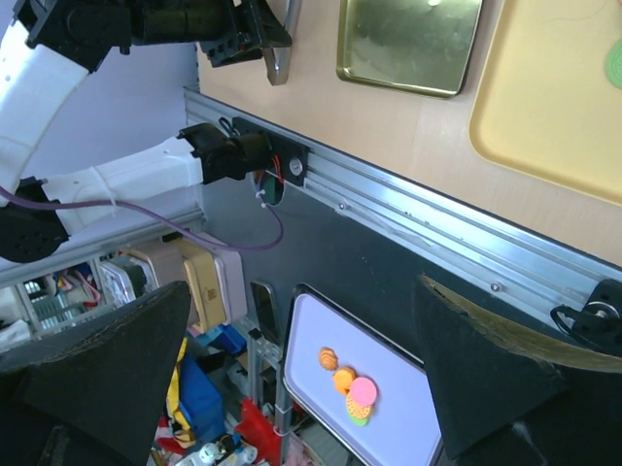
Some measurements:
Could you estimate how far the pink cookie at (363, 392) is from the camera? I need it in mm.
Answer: 595 mm
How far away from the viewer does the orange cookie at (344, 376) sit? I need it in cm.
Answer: 62.1 cm
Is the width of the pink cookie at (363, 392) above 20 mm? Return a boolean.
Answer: true
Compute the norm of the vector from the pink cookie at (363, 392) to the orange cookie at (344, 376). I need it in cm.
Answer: 4.2 cm
